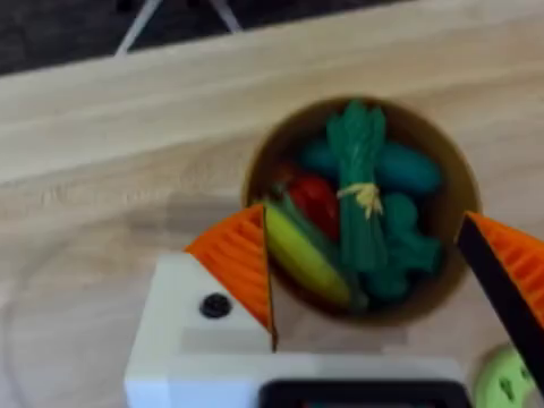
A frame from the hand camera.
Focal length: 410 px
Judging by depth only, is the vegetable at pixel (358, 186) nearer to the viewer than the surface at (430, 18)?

Yes

